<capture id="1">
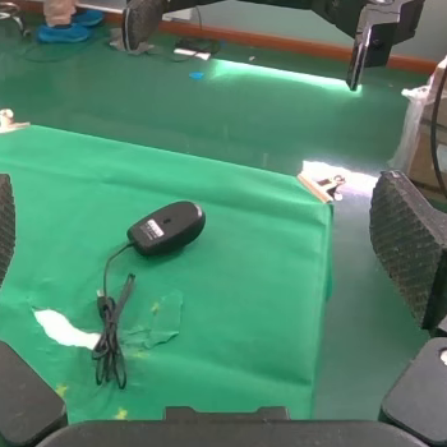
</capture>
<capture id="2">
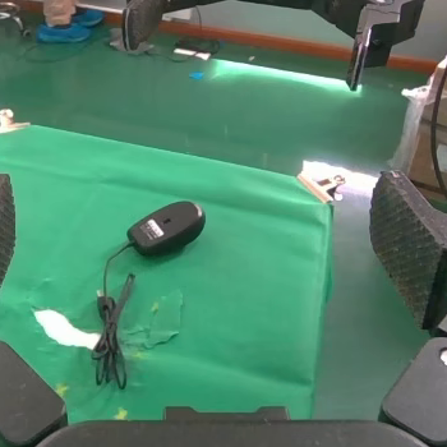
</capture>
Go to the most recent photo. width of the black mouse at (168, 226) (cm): 6.2
